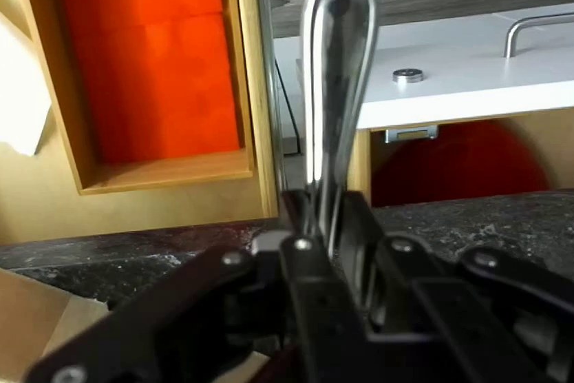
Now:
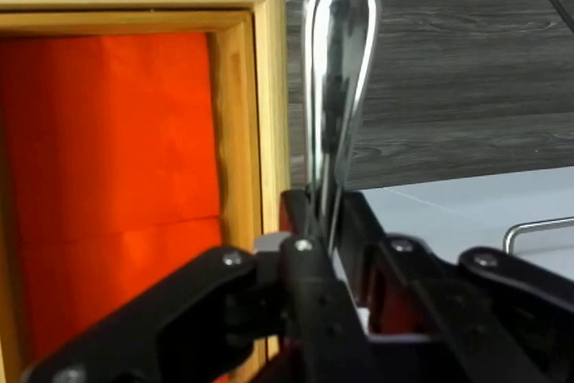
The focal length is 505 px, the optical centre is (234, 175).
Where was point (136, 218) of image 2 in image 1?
[154, 14]
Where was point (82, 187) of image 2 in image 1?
out of view
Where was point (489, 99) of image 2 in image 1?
out of view
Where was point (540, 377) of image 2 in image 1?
on the gripper
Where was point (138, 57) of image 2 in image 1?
out of view
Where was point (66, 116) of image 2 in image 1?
out of view
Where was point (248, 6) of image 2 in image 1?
out of view
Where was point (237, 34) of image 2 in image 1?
out of view
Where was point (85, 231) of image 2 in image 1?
[117, 25]
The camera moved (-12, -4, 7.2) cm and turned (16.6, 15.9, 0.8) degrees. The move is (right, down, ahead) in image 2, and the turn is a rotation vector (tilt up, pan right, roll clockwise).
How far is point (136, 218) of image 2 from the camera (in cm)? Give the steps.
In image 1: (154, 14)
Lens distortion: small
Corrected for the turn = (154, 14) rotated by (-16.6, -15.9, -0.8) degrees = (5, 162)
Shift in x = 5 - 136 = -131 px
Pixels from centre = 5 - 234 = -229 px
Depth = (focal length * move right - pixels from centre * move ahead) / shift = (505 * (-12) - (-229) * 7.2) / (-131) = (-6060 - (-1648.8)) / (-131) = -4411.2 / (-131) = 33.7 cm
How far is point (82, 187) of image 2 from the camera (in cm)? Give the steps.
In image 1: out of view, so can't triangulate
Estimated depth: about 32.8 cm
